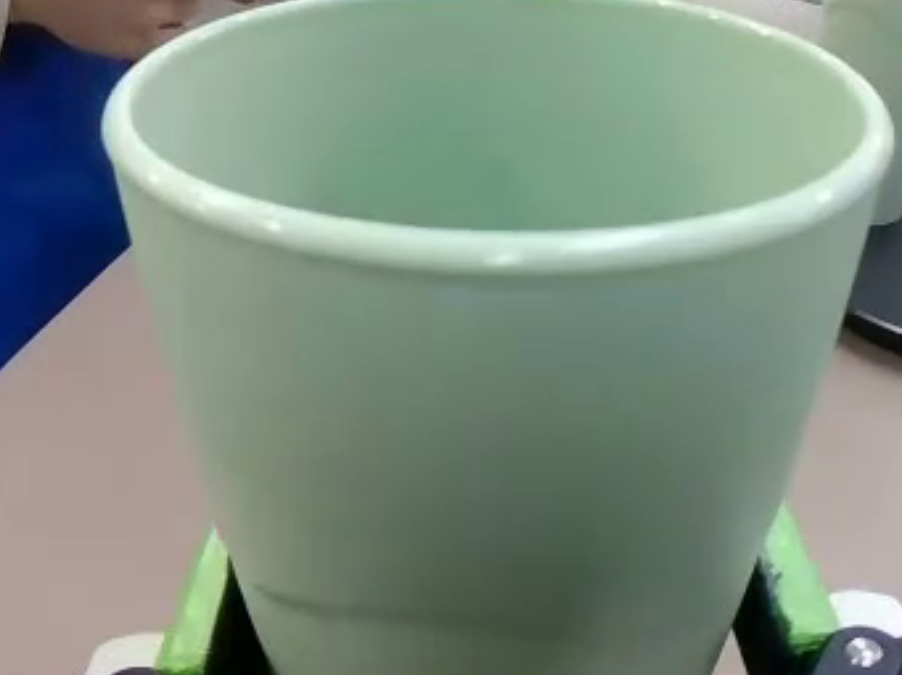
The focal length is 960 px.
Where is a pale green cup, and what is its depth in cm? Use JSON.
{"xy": [498, 255], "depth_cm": 6.2}
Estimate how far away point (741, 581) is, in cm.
9.5
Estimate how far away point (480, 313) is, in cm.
6.3
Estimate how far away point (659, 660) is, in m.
0.091
